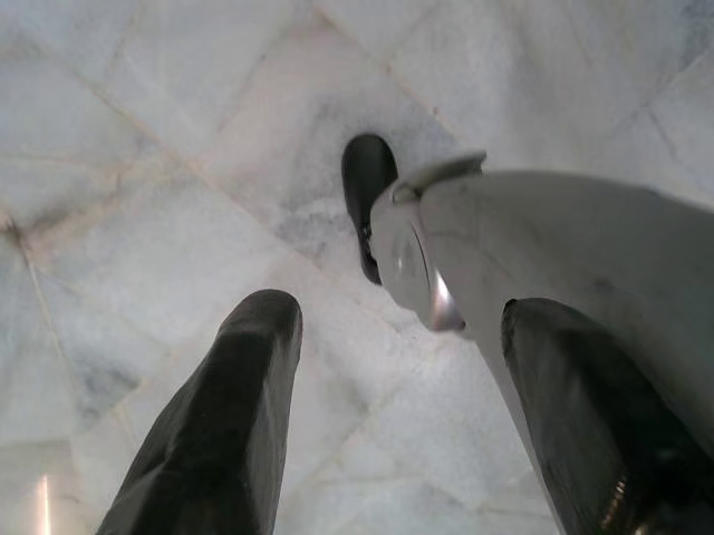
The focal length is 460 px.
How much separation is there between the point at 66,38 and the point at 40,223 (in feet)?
0.775

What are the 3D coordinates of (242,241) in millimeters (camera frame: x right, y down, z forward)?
(-160, -40, 612)

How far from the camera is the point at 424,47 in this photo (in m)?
0.558

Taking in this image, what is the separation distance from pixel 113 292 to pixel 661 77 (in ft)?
2.574

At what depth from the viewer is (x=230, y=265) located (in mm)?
620

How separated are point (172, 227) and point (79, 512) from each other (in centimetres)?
47.9

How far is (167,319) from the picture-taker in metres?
0.634

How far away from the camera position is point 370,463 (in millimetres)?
703

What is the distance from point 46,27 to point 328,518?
0.791 metres

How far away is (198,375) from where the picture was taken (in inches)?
2.65

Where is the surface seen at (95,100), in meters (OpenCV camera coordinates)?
(-0.334, -0.215, 0.565)

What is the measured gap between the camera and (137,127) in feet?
1.879

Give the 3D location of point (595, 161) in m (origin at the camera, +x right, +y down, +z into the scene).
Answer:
(0.315, -0.148, 0.601)

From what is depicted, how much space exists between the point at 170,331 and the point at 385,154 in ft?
1.270

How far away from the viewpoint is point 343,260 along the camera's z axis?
24.56 inches

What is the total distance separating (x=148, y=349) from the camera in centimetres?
64.3

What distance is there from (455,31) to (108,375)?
66.5 cm

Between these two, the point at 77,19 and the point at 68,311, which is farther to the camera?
the point at 68,311

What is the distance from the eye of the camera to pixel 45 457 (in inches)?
26.69
